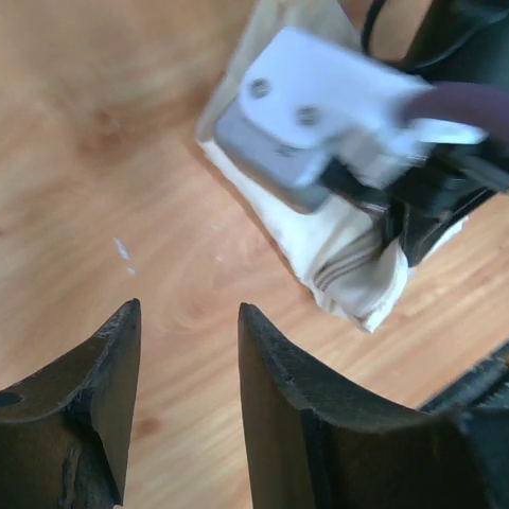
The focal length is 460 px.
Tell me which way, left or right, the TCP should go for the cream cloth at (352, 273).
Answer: right
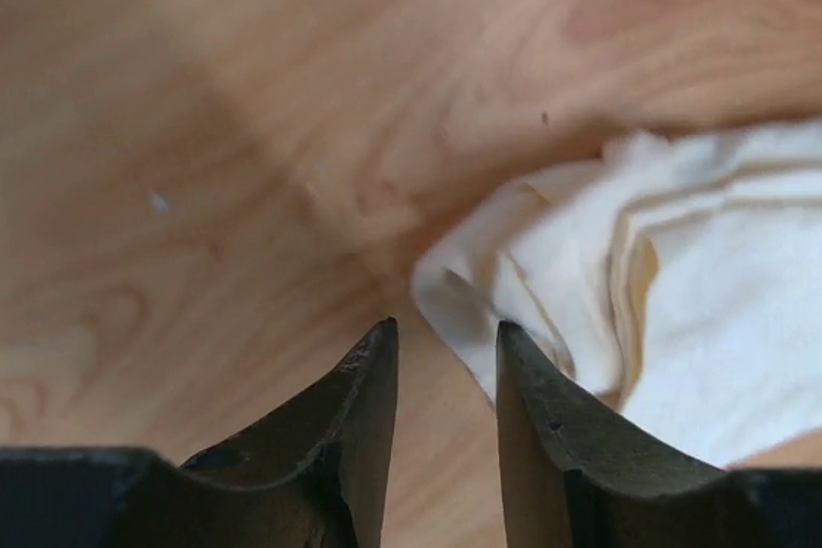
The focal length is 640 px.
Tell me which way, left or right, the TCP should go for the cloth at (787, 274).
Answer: right
